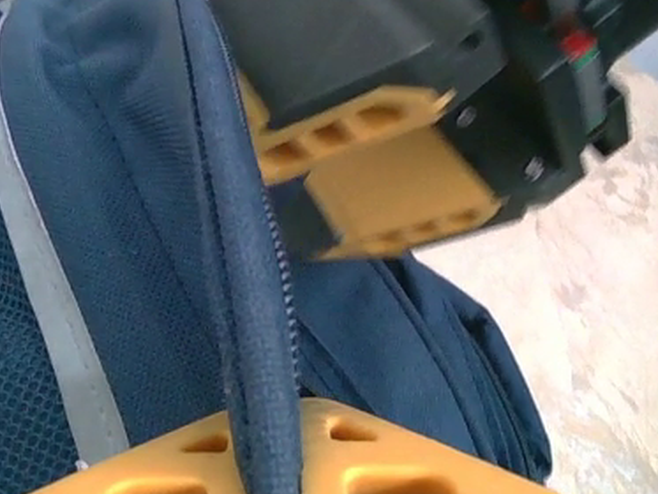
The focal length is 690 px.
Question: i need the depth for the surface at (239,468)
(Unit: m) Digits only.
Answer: 0.073

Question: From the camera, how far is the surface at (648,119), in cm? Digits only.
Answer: 55.8

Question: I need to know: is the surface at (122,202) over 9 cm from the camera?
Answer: yes

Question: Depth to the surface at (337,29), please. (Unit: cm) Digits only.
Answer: 13.3

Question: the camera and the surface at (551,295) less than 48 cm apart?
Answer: yes

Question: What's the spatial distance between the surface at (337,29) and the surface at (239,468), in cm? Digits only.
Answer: 8.9

